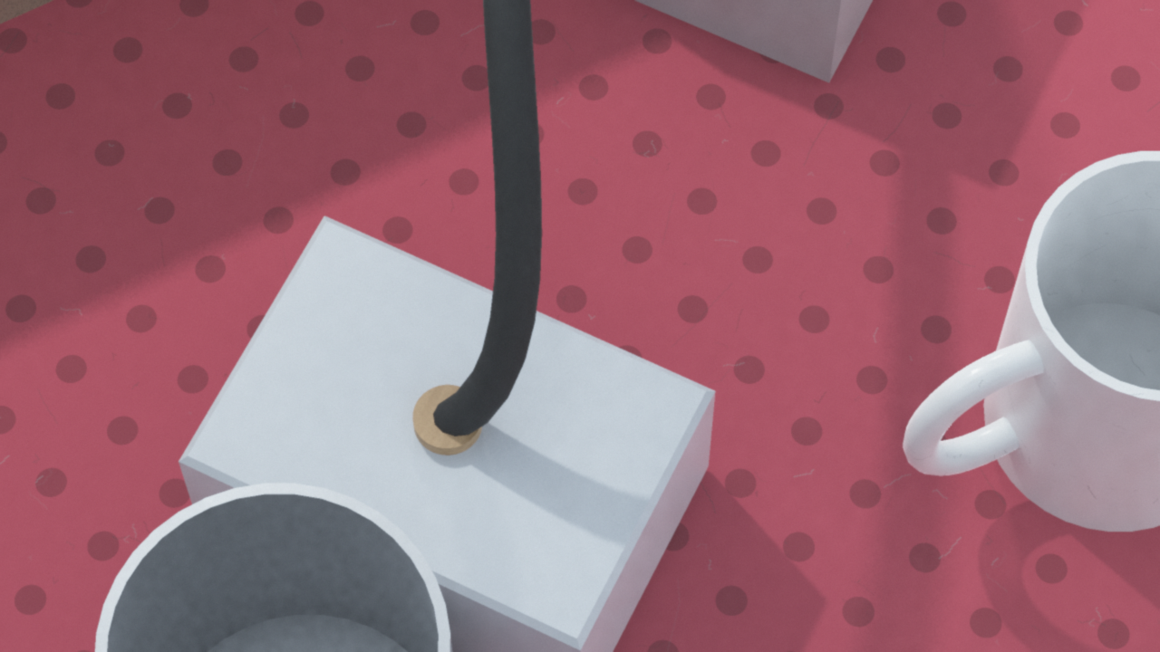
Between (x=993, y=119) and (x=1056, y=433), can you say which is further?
(x=993, y=119)

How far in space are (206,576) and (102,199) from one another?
160 mm

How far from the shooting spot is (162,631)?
2.769ft

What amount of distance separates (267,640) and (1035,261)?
244mm

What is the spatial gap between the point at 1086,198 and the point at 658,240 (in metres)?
0.145

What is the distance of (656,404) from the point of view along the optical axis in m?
0.858

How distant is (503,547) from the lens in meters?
0.840

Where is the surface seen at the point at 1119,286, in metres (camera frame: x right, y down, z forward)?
(0.161, -0.012, 0.921)

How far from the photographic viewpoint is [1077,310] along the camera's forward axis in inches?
36.64

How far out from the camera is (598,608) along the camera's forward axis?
834 millimetres

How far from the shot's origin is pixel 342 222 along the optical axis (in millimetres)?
948

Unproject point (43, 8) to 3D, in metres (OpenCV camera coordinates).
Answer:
(-0.170, -0.101, 0.980)

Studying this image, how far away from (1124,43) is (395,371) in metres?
0.269

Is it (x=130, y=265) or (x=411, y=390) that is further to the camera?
(x=130, y=265)

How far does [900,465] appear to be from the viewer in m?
0.914

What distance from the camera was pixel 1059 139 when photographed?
0.960 metres

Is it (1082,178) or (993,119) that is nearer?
(1082,178)

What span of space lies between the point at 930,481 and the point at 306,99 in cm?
22.8

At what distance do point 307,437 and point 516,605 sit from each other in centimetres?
7.6

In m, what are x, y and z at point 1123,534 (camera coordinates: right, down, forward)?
(0.159, 0.061, 0.905)

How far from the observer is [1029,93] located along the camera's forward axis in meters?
0.966
